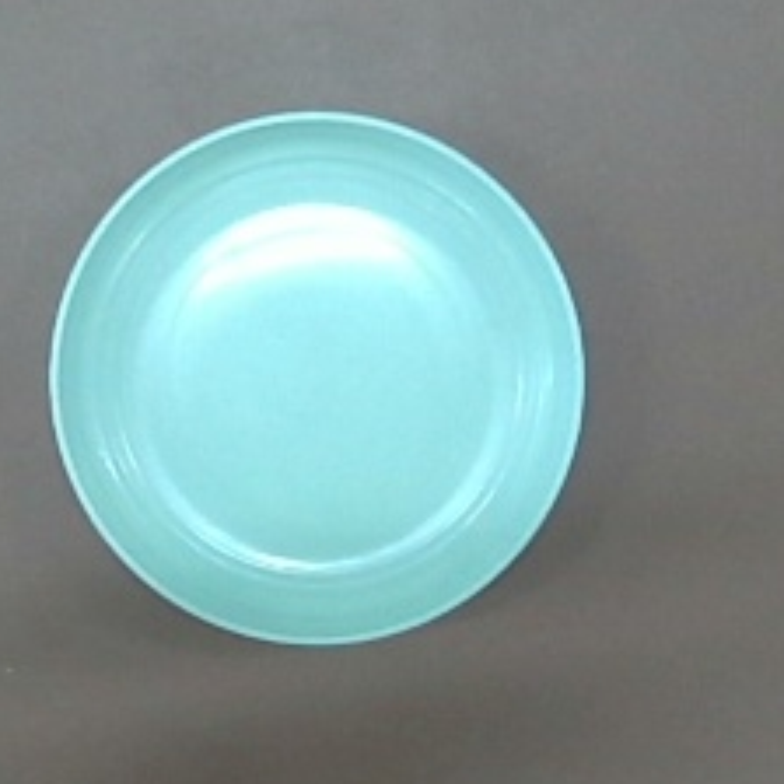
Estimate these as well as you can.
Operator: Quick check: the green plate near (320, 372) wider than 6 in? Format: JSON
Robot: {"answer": true}
